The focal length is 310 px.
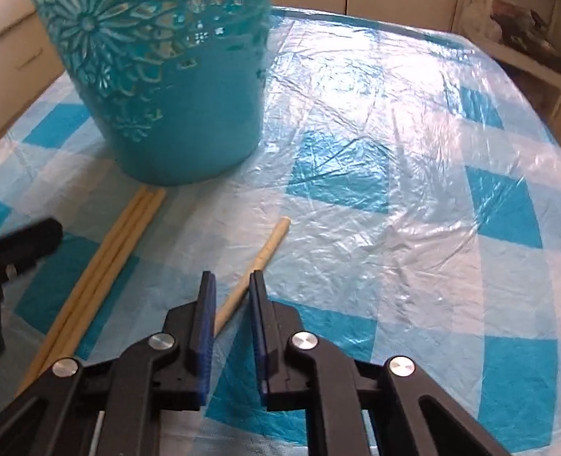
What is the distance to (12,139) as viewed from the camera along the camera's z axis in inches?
7.39

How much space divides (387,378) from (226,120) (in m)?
0.127

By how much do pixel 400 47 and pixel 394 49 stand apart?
0.042 ft

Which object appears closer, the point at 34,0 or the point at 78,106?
the point at 34,0

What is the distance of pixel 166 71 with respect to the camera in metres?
0.104

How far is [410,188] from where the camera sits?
0.547 feet

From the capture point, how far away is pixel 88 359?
4.19 inches

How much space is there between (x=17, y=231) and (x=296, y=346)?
115 millimetres

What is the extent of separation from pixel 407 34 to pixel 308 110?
0.214 m

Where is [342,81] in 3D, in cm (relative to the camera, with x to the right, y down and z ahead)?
(5.3, -11.5, 22.8)

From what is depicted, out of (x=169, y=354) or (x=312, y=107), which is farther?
(x=312, y=107)

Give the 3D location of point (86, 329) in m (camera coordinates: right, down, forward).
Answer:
(-0.083, 0.047, 0.113)

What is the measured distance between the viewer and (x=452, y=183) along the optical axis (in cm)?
17.0

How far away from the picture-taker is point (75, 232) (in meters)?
0.143

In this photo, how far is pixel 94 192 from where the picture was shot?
16.0 centimetres

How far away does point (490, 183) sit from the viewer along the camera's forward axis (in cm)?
17.0

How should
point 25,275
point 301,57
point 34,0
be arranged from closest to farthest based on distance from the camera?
1. point 34,0
2. point 25,275
3. point 301,57

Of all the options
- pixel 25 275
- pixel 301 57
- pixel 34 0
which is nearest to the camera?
pixel 34 0

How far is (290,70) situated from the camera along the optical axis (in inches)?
9.27

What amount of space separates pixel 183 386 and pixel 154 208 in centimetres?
10.8

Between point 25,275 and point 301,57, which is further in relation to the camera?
point 301,57

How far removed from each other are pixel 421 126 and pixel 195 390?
0.212 meters

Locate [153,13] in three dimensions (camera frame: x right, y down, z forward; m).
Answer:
(-0.041, -0.073, 0.082)
